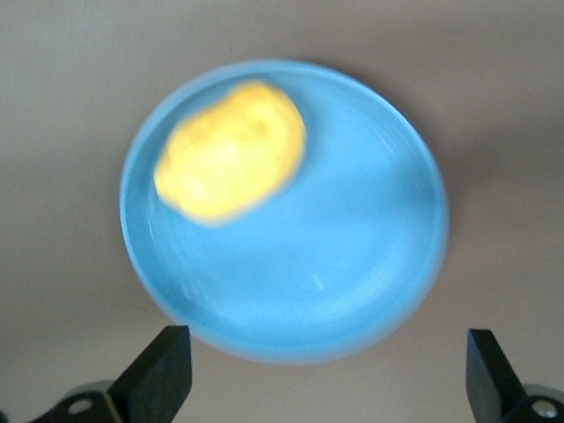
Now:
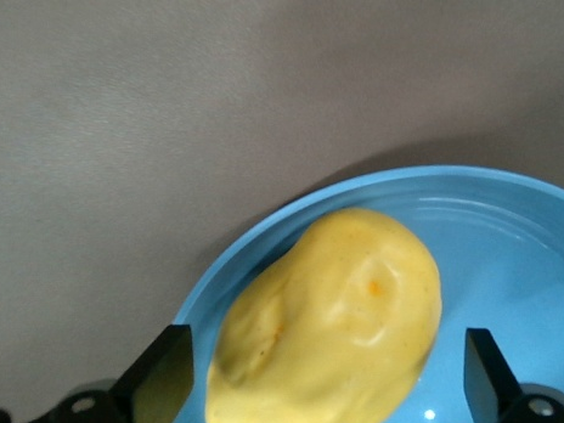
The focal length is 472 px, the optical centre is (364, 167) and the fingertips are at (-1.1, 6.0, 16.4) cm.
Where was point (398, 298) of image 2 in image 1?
[273, 132]
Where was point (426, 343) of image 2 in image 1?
[287, 162]
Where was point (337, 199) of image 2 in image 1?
[255, 77]
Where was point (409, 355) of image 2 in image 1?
[276, 163]
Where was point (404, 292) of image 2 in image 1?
[278, 130]
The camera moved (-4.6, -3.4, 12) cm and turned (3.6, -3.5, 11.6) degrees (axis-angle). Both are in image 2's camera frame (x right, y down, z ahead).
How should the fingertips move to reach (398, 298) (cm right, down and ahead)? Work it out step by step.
Same point in image 1: (273, 132)
Lens distortion: small
Corrected for the turn = (273, 132) rotated by (-3.6, 3.5, -11.6) degrees = (300, 178)
Shift in y = 178 - 298 = -120 px
Pixels from centre = 178 - 167 = 11 px
Depth = (focal length × move down - pixels from centre × move ahead) / shift = (472 × (-3.4) - 11 × 12) / (-120) = (-1604.8 - 132) / (-120) = -1736.8 / (-120) = 14.5 cm
Right of the camera = (x - centre x) × depth / focal length = (398 - 364) × 14.5 / 472 = 1.0 cm
Down from the camera = (y - centre y) × depth / focal length = (298 - 167) × 14.5 / 472 = 4.0 cm
Offset = (right, down, depth) - fingertips = (1.0, 4.0, 14.5) - (-1.1, 6.0, 16.4) = (2.1, -2.0, -1.9) cm
Would the fingertips close on that exact spot? no
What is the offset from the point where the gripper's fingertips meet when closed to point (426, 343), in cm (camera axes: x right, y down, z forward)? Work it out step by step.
Same point in image 1: (287, 162)
Lens distortion: small
Corrected for the turn = (287, 162) rotated by (-3.6, 3.5, -11.6) degrees = (320, 204)
Shift in y = 204 - 343 = -139 px
Pixels from centre = 204 - 167 = 37 px
Depth = (focal length × move down - pixels from centre × move ahead) / shift = (472 × (-3.4) - 37 × 12) / (-139) = (-1604.8 - 444) / (-139) = -2048.8 / (-139) = 14.7 cm
Right of the camera = (x - centre x) × depth / focal length = (426 - 364) × 14.7 / 472 = 1.9 cm
Down from the camera = (y - centre y) × depth / focal length = (343 - 167) × 14.7 / 472 = 5.5 cm
Offset = (right, down, depth) - fingertips = (1.9, 5.5, 14.7) - (-1.1, 6.0, 16.4) = (3.0, -0.5, -1.7) cm
Would the fingertips close on that exact spot? maybe
